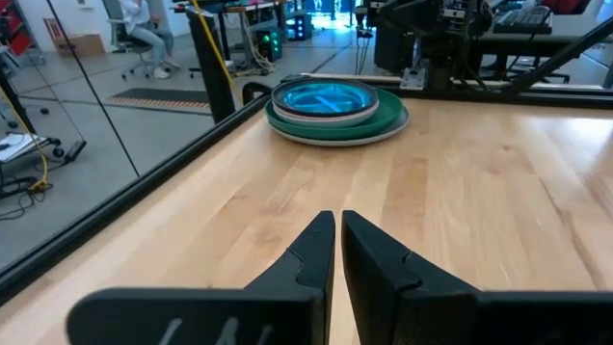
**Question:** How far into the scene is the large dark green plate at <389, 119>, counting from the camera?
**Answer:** 52.0 cm

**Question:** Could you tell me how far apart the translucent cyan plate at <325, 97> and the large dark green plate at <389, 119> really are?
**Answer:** 15.2 cm

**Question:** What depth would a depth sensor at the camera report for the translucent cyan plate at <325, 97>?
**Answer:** 61.6 cm

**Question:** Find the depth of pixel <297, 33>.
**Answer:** 626.0 cm

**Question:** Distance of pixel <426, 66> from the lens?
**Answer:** 71.0 cm

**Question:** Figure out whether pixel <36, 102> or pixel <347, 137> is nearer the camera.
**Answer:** pixel <347, 137>

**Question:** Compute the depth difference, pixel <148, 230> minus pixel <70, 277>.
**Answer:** 5.6 cm

